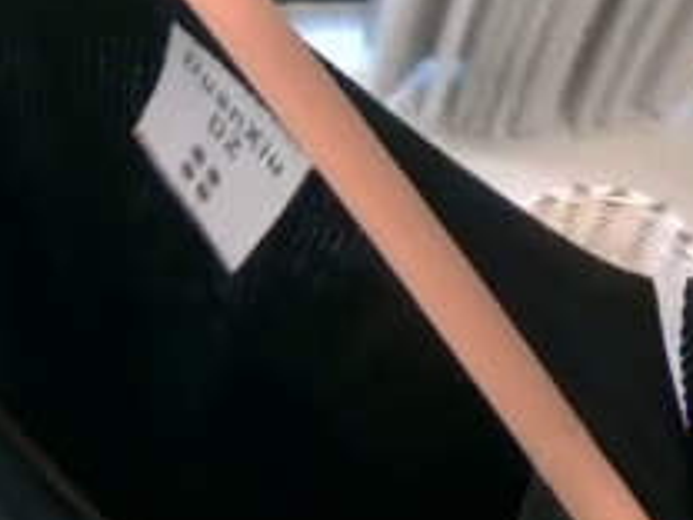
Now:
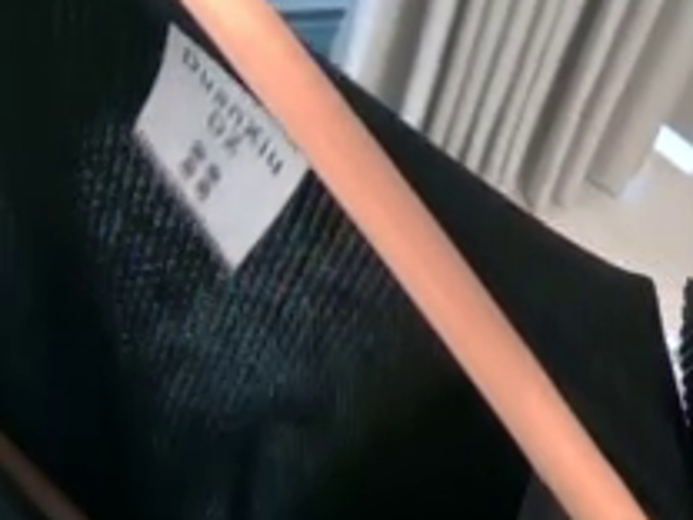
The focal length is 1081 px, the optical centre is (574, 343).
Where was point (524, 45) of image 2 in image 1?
out of view
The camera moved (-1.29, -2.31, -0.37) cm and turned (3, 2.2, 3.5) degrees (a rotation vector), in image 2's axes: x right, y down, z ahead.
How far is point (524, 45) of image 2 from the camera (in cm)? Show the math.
Same point in image 1: out of view, so can't triangulate
Depth ≈ 119.9 cm
